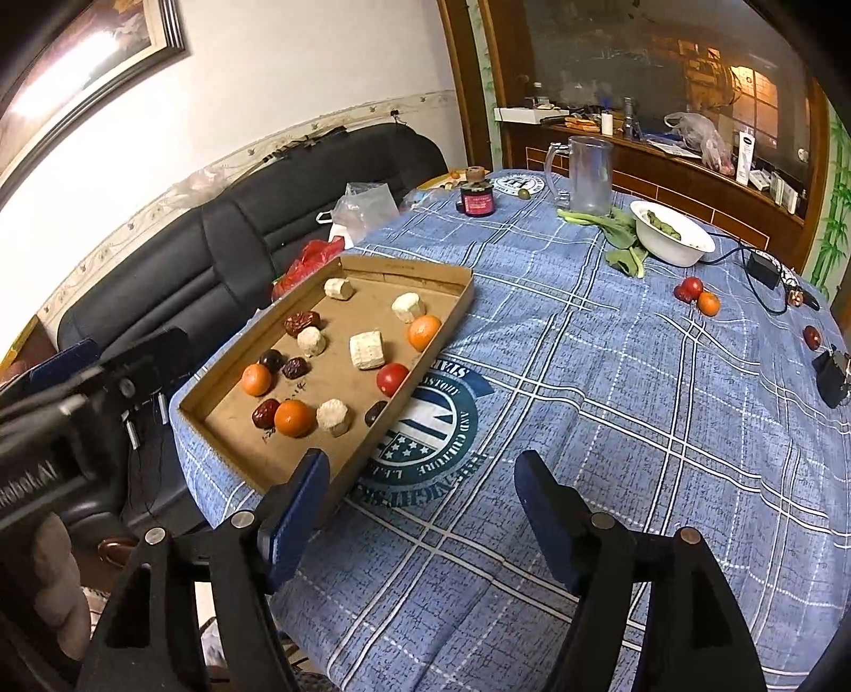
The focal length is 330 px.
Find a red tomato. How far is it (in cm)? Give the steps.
Location: (391, 376)
Endpoints: (380, 390), (400, 363)
Size in the image = √((400 − 380)² + (390 − 363)²) = 34 px
Physical size ≈ 2.9 cm
Distance = focal length × physical size ÷ size in the image = 330 × 2.9 ÷ 34 = 28.1 cm
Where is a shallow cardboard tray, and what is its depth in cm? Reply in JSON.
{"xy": [217, 404], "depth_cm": 31.7}
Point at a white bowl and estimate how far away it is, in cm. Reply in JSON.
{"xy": [681, 253], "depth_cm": 33.2}
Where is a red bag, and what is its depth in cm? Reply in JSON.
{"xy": [317, 253], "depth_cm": 82.4}
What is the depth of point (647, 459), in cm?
21.2
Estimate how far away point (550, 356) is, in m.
0.30
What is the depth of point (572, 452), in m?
0.23
